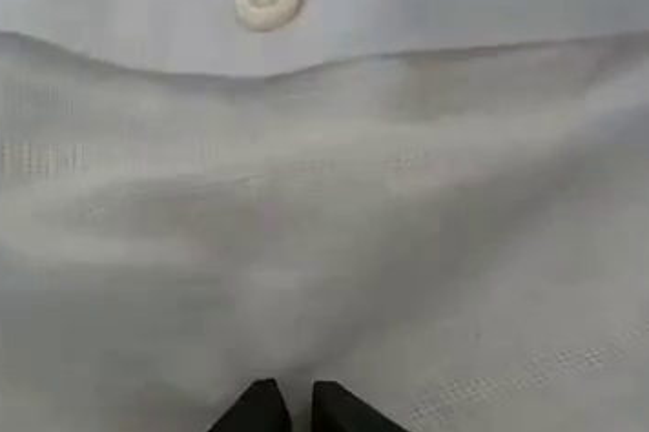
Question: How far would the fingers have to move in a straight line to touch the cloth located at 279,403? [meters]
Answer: 0.014

